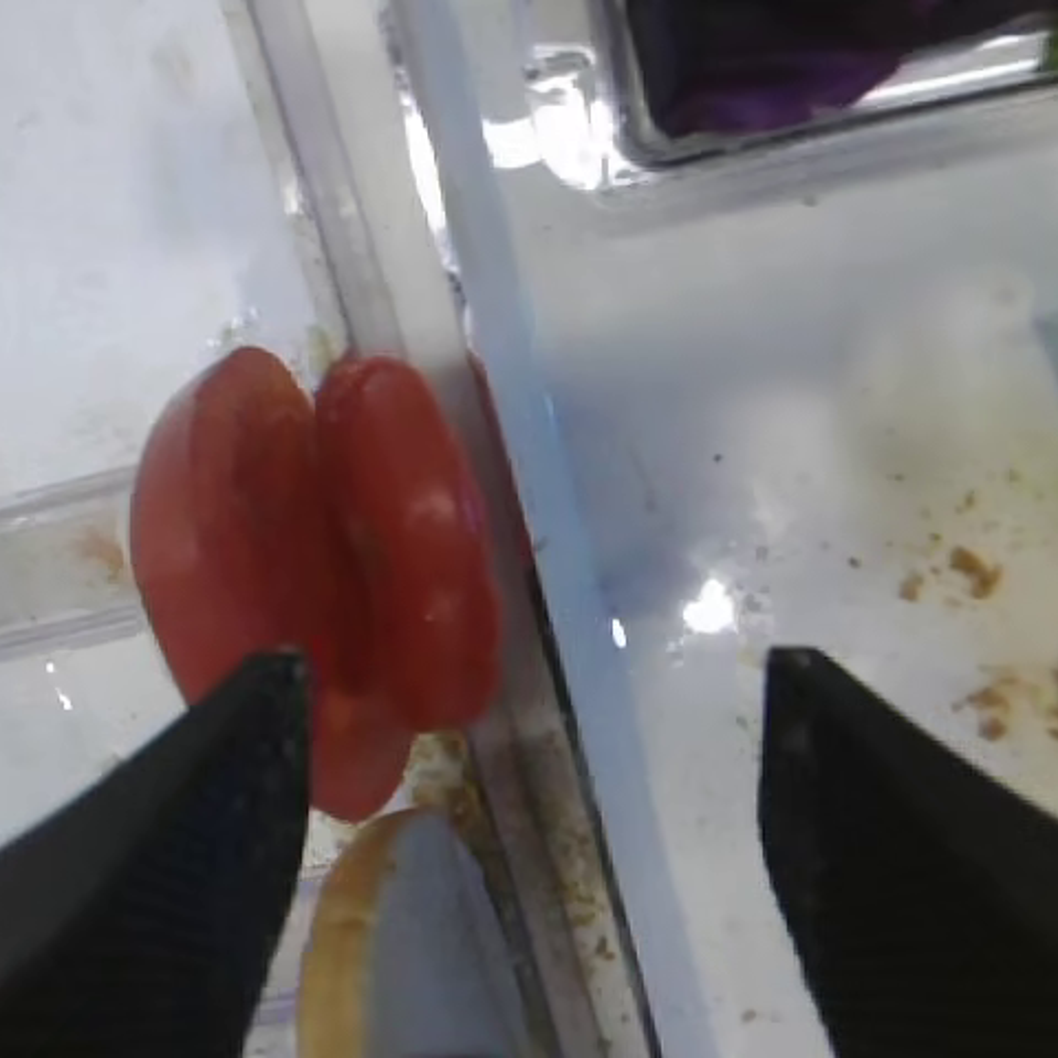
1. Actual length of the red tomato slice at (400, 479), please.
roughly 6 centimetres
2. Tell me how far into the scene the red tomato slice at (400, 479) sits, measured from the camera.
roughly 16 centimetres
